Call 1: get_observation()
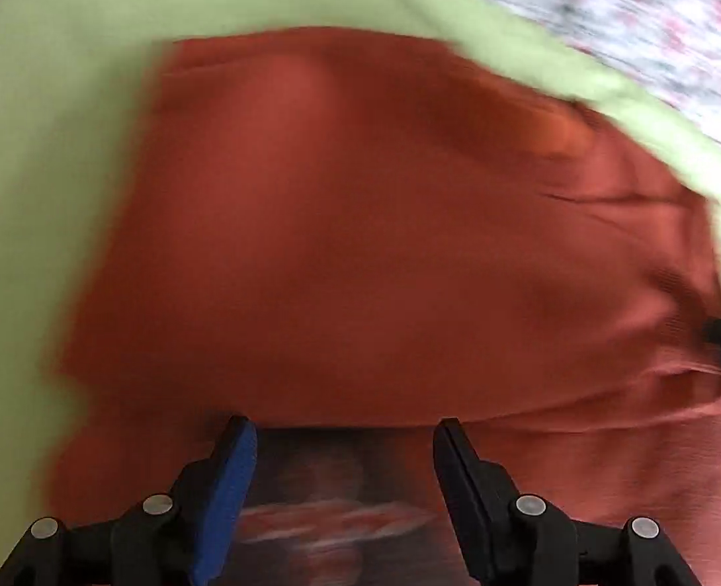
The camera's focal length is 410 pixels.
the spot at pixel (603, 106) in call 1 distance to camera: 31.6 centimetres
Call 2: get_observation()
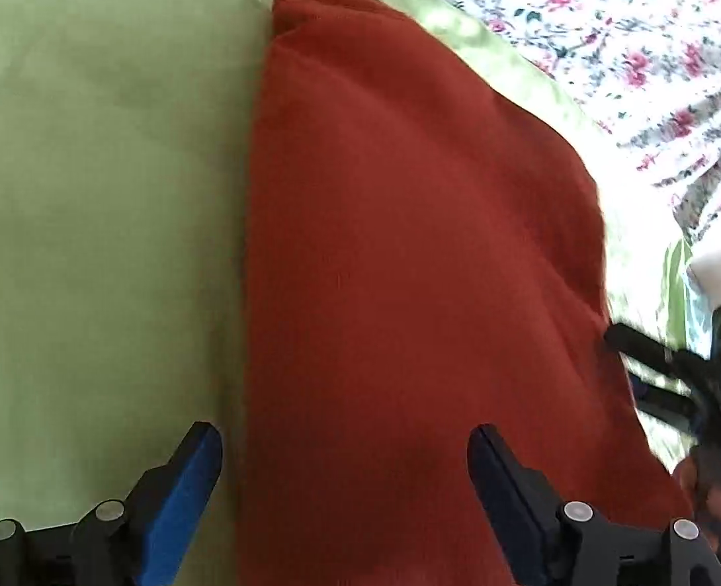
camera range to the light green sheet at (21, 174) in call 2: 9.0 centimetres
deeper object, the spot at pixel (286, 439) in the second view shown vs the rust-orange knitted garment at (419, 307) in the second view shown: the rust-orange knitted garment at (419, 307) in the second view shown
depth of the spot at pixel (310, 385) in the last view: 11.8 centimetres
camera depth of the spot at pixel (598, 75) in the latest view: 30.5 centimetres
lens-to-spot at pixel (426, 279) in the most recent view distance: 15.1 centimetres
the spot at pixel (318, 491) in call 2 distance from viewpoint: 10.8 centimetres
